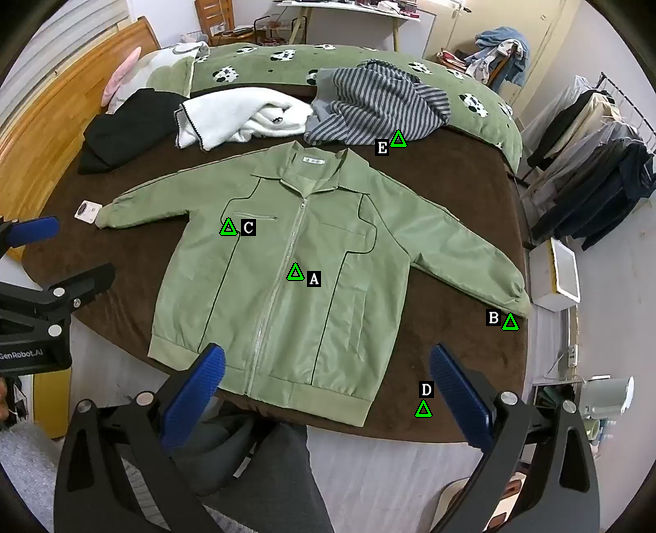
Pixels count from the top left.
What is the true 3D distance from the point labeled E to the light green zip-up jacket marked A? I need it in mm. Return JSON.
{"estimate_mm": 554}
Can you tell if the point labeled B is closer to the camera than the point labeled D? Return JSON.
{"estimate": false}
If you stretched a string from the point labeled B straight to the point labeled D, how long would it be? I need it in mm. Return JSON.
{"estimate_mm": 321}
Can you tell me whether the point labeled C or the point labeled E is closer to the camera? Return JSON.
{"estimate": "point labeled C"}
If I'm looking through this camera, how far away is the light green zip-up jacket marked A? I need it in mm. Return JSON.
{"estimate_mm": 529}
